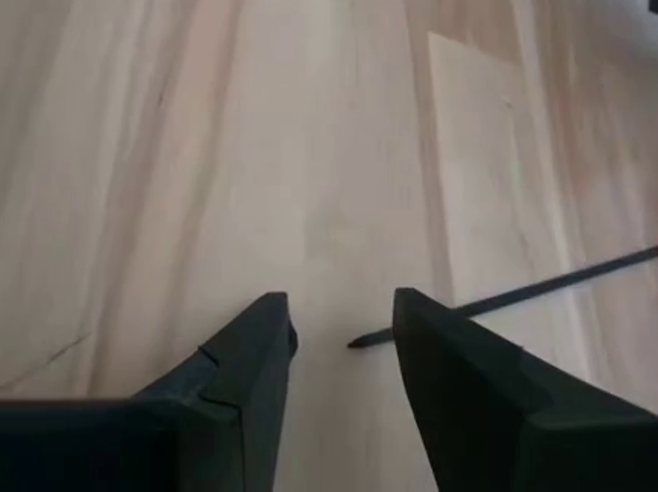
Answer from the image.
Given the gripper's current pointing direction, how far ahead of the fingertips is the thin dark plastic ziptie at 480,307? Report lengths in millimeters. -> Approx. 18 millimeters
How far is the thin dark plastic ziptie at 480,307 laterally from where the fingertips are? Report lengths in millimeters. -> Right 37 millimeters
